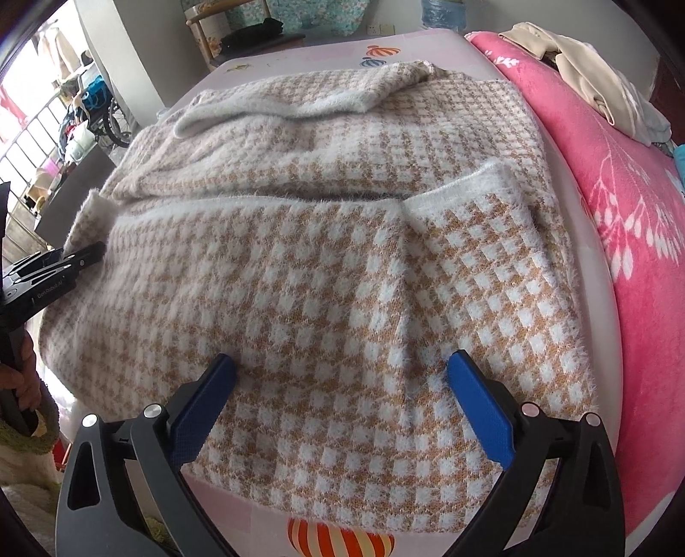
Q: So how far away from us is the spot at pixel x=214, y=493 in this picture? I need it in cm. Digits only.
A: 9.8
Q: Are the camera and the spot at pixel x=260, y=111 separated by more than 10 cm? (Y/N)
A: Y
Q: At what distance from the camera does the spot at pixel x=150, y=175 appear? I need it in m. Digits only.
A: 0.183
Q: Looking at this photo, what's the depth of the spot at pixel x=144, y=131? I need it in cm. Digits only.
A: 25.2
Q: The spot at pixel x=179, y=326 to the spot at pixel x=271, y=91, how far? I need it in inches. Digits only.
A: 8.8
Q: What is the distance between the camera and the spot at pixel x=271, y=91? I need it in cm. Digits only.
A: 19.8
